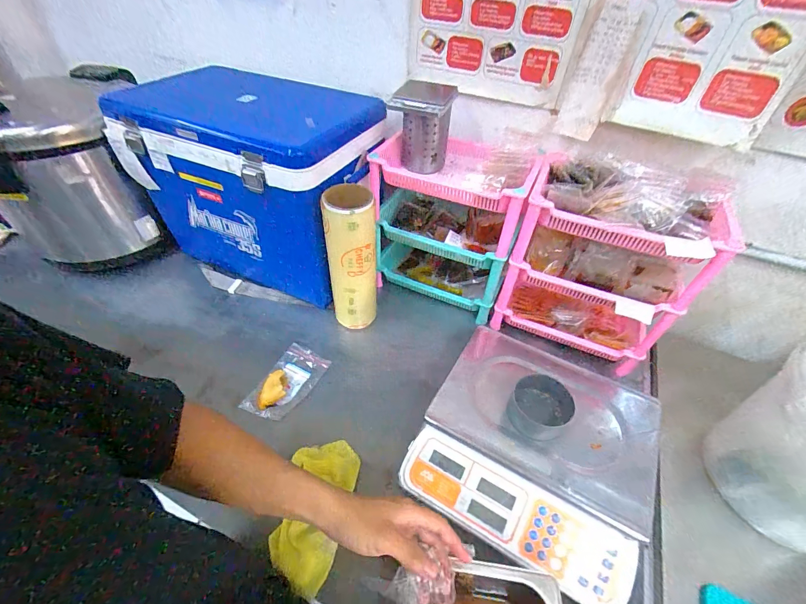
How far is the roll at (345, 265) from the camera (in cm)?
72.1
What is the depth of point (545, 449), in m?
0.513
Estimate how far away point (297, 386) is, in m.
0.676
